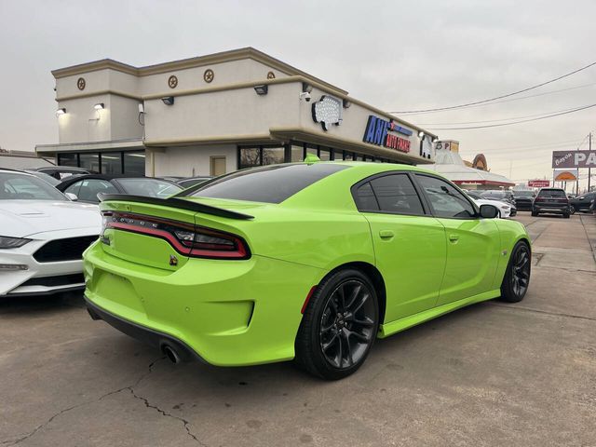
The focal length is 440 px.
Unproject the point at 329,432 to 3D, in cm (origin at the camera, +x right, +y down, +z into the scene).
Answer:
(16, 110, 233)

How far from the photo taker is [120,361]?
10.4ft

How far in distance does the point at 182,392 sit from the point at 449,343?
2158 millimetres

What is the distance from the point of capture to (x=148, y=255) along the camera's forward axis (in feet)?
8.62

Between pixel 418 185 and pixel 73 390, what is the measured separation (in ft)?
9.74

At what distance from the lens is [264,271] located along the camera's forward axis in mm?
2412

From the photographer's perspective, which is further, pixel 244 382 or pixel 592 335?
pixel 592 335

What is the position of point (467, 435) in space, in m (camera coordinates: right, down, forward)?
(0.89, 1.11, 2.33)

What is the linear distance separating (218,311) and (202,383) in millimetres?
801

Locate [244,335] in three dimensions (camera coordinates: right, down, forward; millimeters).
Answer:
(-290, 607, 2402)

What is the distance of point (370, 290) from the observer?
305cm

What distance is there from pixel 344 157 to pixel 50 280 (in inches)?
680

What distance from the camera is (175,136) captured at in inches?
682

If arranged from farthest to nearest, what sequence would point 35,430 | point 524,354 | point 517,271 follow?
point 517,271
point 524,354
point 35,430

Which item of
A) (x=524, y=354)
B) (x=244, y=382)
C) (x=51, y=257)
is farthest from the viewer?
(x=51, y=257)

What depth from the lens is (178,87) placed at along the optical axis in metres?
24.1

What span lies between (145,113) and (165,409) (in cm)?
1732

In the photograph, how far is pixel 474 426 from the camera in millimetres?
2418

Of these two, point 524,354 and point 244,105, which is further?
point 244,105

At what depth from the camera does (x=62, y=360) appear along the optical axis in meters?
3.17

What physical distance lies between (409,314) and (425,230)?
66 cm

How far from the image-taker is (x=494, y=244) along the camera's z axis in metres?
4.38

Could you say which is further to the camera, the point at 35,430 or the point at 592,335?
the point at 592,335
